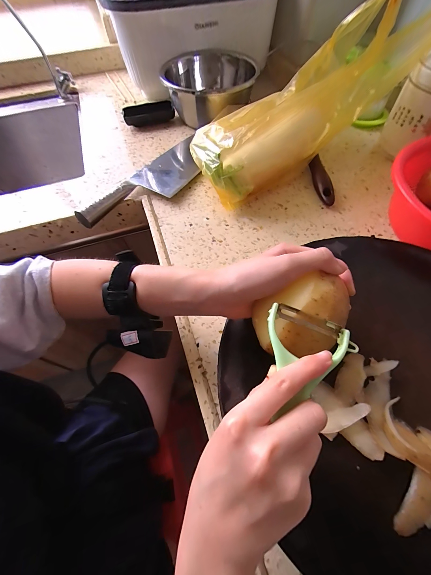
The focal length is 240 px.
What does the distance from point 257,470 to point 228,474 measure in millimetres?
18

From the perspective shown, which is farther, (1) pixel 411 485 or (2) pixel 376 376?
(2) pixel 376 376

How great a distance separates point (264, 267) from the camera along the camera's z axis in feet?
0.611

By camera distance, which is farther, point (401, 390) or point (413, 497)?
point (401, 390)

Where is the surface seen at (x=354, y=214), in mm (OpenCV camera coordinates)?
(223, -118, 389)

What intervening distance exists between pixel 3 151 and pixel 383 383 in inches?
39.93

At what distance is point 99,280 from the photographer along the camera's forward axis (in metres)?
0.240

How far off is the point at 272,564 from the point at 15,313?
30.8cm

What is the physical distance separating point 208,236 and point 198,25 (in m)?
0.480

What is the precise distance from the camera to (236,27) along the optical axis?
537 mm

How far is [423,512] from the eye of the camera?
167 mm

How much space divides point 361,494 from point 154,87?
31.45 inches

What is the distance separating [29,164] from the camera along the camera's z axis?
73.5 centimetres

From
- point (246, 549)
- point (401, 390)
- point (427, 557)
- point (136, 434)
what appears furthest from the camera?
point (136, 434)

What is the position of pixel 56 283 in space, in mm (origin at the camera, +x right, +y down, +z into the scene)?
(-161, -4, 245)

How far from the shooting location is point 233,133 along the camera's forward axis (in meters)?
0.352

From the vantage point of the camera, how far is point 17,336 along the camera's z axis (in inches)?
9.00

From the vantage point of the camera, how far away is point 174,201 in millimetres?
418

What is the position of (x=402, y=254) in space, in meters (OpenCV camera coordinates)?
(0.224, -0.040, 0.291)

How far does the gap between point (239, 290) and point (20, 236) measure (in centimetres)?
40.6

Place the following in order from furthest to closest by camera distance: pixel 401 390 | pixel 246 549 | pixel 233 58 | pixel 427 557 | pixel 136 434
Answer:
pixel 233 58, pixel 136 434, pixel 401 390, pixel 427 557, pixel 246 549

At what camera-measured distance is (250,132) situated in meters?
0.344

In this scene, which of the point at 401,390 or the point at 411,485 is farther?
the point at 401,390
